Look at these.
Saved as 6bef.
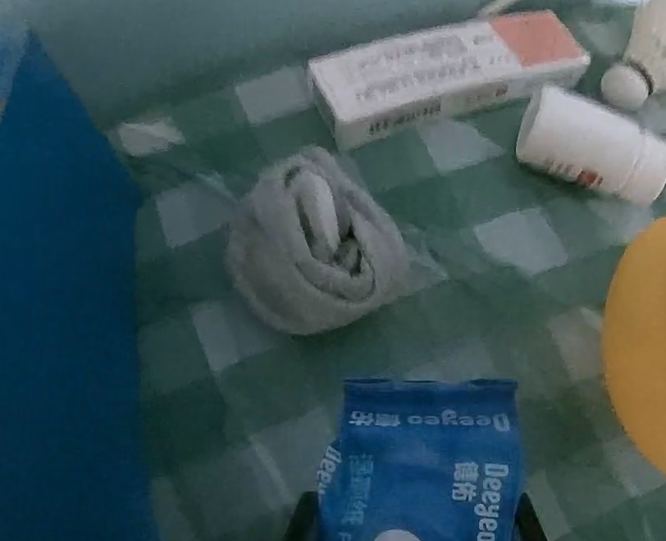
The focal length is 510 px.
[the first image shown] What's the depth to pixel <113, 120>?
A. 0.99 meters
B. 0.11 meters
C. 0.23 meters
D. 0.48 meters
C. 0.23 meters
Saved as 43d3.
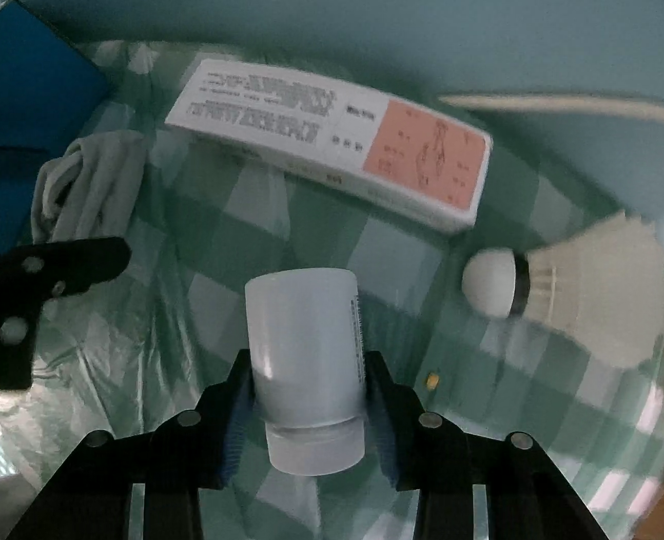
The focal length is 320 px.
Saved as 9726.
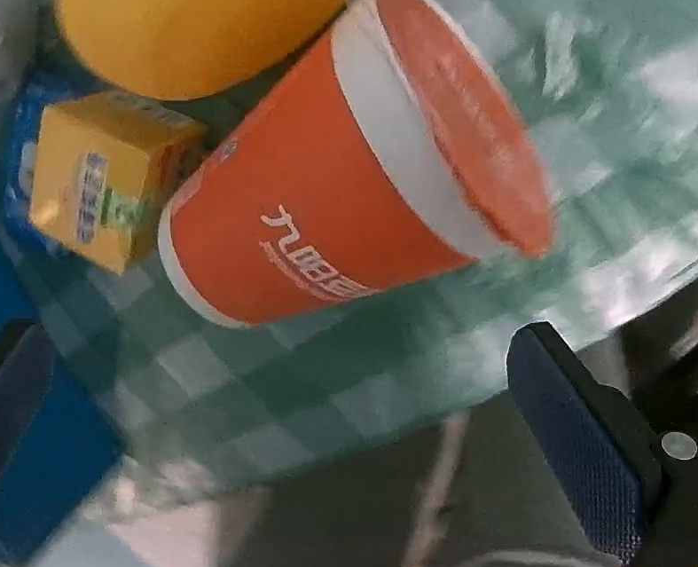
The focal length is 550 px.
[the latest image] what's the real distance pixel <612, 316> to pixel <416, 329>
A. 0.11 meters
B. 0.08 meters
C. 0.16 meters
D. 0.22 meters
B. 0.08 meters
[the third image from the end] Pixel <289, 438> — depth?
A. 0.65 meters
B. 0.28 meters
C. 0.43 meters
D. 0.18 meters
D. 0.18 meters
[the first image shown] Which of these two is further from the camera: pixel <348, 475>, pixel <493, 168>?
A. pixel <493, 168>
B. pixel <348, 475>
A. pixel <493, 168>
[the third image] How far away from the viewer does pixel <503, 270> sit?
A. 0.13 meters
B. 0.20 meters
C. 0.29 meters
B. 0.20 meters
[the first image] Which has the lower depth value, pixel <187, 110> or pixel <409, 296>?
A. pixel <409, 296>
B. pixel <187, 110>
A. pixel <409, 296>
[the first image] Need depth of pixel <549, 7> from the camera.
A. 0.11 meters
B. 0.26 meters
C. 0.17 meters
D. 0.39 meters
B. 0.26 meters
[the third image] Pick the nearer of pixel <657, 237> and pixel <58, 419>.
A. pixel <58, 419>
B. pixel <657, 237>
B. pixel <657, 237>
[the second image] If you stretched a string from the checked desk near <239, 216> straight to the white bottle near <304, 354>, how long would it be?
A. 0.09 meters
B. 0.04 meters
A. 0.09 meters
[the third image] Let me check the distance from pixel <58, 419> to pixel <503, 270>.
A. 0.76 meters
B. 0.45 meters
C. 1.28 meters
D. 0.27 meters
D. 0.27 meters
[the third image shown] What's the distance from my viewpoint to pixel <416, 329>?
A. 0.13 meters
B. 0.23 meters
B. 0.23 meters
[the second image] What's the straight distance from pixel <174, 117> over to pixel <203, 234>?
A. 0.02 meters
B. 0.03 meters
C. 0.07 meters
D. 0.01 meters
C. 0.07 meters
